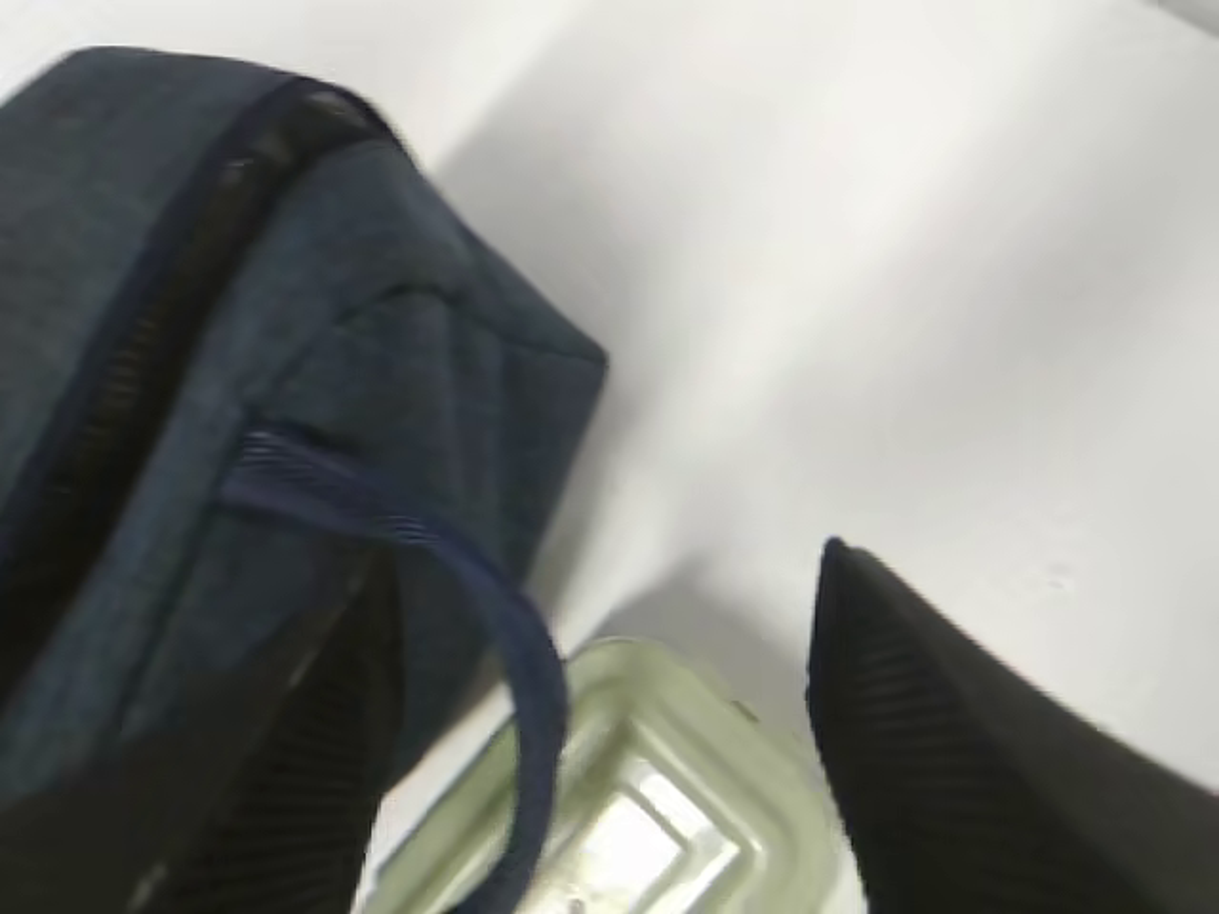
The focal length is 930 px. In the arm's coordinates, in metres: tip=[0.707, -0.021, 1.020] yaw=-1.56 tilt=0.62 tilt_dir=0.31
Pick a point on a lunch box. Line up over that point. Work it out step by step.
Lunch box: pixel (667, 810)
Going straight down, the gripper lands at: (721, 586)
Error right in the image ≈ -0.014 m
Error up in the image ≈ -0.065 m
Image right, in the arm's axes = (cos(yaw), sin(yaw)) = (cos(-1.56), sin(-1.56)) = (0.011, -1.000)
Image up, in the arm's axes = (-sin(yaw), cos(yaw)) = (1.000, 0.011)
Move = error right × image right + error up × image up = -0.014 × (0.011, -1.000) + (-0.065) × (1.000, 0.011) = (-0.065, 0.013) m
Target = tip + move = (0.707, -0.021) + (-0.065, 0.013) = (0.642, -0.008) m
Length of the move = √((-0.065)² + 0.013²) = 0.066 m
Lined up before moving (within 0.02 m)? 0.066 ≥ 0.02, so no
